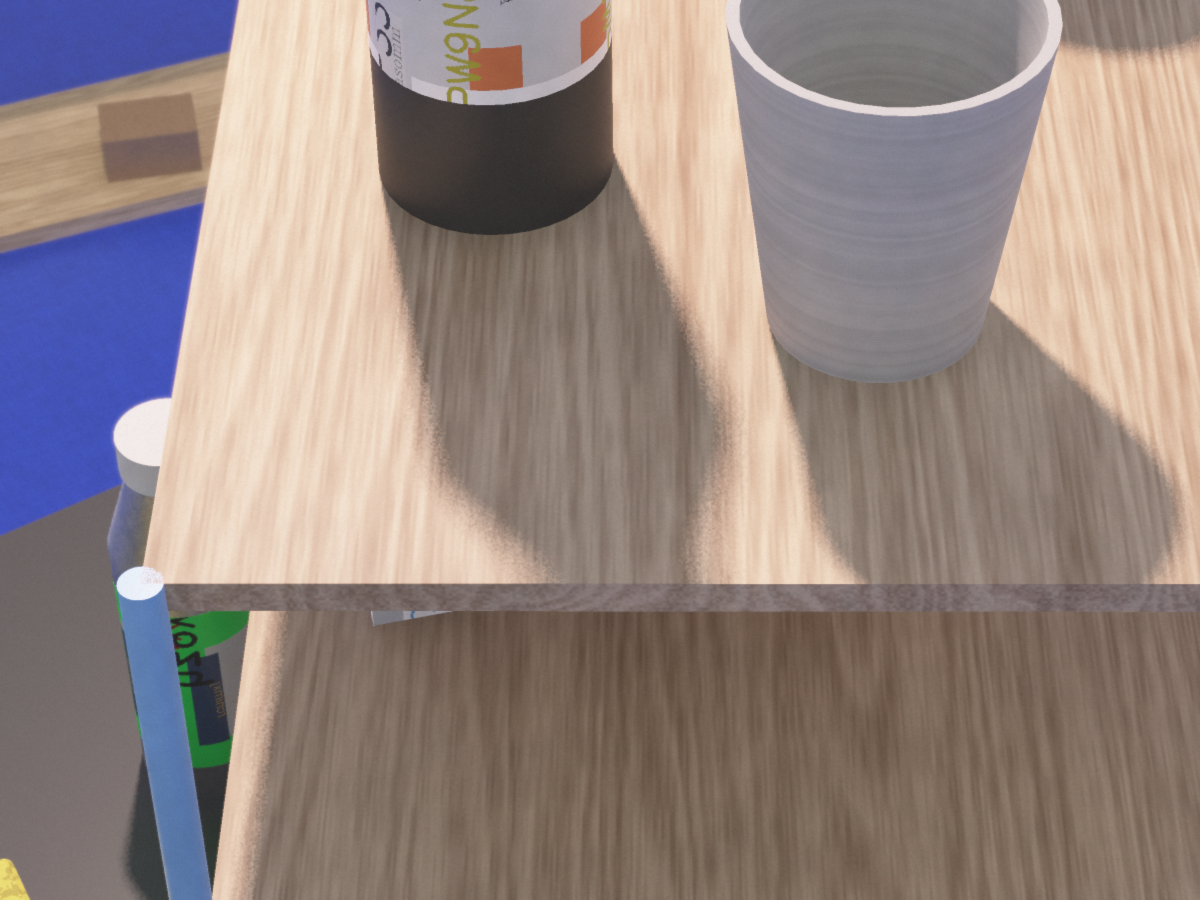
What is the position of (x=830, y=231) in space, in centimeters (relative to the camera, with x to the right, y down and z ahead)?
(5.2, -4.9, 69.5)

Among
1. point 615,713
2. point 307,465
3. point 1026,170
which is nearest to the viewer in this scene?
point 307,465

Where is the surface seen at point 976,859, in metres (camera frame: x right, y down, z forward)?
(0.097, 0.106, 0.802)

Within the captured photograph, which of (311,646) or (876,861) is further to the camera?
(311,646)

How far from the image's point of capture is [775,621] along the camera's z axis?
865mm

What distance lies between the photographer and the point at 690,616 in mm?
867

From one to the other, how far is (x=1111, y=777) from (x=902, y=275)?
0.186 meters

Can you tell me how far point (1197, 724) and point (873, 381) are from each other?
0.553ft

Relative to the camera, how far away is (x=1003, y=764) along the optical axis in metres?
0.825

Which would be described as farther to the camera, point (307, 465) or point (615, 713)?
point (615, 713)

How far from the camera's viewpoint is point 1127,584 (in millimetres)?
681

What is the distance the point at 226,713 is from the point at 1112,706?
0.298 meters

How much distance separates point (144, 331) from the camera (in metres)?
2.582

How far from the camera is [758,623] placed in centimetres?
86.4

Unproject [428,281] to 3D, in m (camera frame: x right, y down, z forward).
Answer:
(-0.042, -0.041, 0.759)

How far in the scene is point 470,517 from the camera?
69.8 cm

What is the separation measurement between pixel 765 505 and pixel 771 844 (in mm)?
139

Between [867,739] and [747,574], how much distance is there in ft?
0.529

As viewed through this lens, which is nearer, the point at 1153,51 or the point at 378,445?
the point at 378,445

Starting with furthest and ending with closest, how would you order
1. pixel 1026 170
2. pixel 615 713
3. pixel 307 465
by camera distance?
pixel 615 713 → pixel 1026 170 → pixel 307 465

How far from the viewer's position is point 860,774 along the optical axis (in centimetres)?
82.3

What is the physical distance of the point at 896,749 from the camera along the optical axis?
32.66 inches

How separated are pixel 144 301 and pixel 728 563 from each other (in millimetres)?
1973
